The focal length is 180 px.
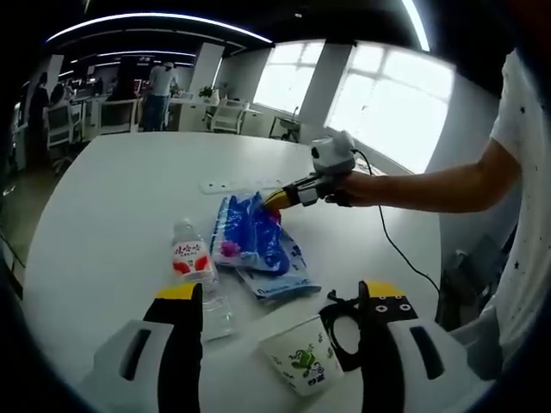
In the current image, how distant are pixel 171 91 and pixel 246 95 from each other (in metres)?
2.75

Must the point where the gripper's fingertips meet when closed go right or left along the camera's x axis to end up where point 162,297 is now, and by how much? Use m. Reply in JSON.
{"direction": "left", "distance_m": 0.064}

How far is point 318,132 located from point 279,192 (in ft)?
5.07

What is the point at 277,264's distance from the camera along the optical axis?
10.59 inches

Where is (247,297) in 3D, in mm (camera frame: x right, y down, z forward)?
(-45, 128, 223)

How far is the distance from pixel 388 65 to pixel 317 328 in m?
3.12

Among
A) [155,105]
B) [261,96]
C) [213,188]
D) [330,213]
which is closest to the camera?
[213,188]

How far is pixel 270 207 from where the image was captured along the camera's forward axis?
0.33 meters

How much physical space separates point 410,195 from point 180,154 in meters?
0.67

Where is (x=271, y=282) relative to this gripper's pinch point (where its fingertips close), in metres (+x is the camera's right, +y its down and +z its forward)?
(-0.010, 0.063, 0.122)

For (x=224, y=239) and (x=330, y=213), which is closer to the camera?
(x=224, y=239)

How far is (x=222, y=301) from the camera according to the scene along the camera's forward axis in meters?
0.17

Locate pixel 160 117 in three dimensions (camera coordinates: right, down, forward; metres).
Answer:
(-1.687, -1.221, 1.925)

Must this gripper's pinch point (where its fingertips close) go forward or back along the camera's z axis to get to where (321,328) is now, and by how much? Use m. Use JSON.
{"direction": "forward", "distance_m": 0.032}

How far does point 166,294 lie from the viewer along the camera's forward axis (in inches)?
3.13

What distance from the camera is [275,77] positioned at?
347.0cm

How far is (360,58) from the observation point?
6.645ft

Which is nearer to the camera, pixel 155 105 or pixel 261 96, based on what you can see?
pixel 155 105

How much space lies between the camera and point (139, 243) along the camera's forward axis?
0.22 meters

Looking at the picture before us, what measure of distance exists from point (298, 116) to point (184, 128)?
2050 millimetres

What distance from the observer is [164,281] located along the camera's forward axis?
193 mm

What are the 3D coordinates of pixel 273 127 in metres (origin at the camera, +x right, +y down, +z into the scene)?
(-0.133, -1.407, 3.133)

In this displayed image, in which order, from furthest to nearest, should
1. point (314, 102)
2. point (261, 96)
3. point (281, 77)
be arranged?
point (261, 96), point (281, 77), point (314, 102)

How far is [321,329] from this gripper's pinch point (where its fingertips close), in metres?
0.10

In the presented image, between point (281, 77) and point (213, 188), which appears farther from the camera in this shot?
point (281, 77)

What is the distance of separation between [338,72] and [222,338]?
3.35 meters

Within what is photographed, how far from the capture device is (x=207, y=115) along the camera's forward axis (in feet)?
8.62
